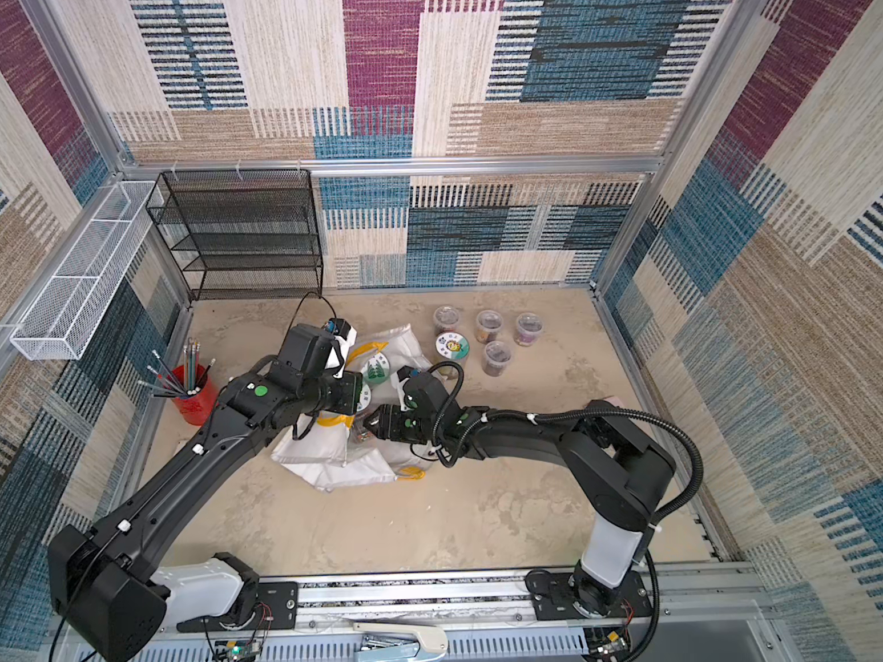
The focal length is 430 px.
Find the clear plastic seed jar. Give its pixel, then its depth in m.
(448, 316), 1.101 m
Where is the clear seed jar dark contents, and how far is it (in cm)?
(528, 325), 107.6 cm
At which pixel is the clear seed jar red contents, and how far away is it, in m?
(489, 320), 1.086 m
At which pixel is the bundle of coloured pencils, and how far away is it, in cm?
(191, 348), 90.9 cm
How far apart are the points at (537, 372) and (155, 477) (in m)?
0.866
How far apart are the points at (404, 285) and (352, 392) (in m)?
0.652
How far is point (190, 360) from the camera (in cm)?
92.5
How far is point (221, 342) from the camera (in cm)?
114.0
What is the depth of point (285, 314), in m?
1.182
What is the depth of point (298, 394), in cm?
56.4
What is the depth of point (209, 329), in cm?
115.2
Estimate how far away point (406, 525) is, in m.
0.836
